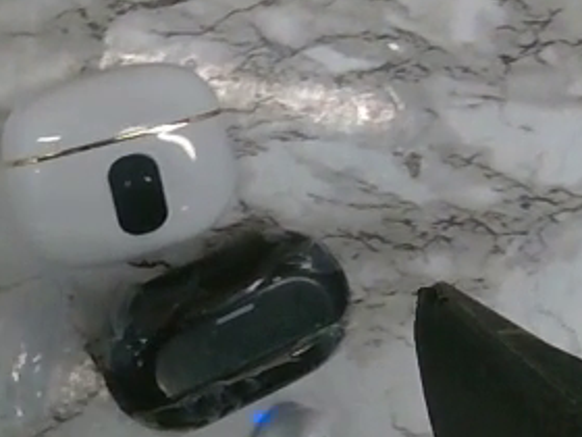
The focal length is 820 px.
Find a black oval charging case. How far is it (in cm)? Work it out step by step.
Position in the image: (223, 325)
Edge pixels: (107, 388), (341, 271)
Size in the image = √((341 - 107)² + (388 - 271)²) = 262 px
Physical size ≈ 6.5 cm
Distance from the camera = focal length × physical size / size in the image = 820 × 6.5 / 262 = 20.3 cm
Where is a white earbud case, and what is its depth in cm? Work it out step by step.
Position in the image: (119, 159)
Edge pixels: (8, 197), (225, 133)
Size in the image = √((225 - 8)² + (197 - 133)²) = 226 px
Physical size ≈ 5.3 cm
Distance from the camera = focal length × physical size / size in the image = 820 × 5.3 / 226 = 19.2 cm
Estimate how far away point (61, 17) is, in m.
0.200
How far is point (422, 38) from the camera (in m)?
0.232
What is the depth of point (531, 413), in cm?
9.5
